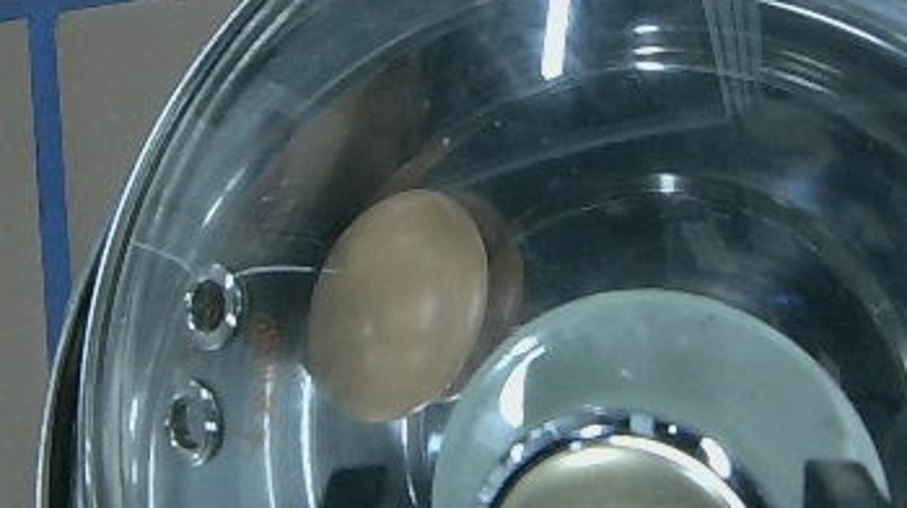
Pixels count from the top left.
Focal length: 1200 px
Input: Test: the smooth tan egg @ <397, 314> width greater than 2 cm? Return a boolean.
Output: True
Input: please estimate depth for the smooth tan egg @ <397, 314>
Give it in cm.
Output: 28.4 cm
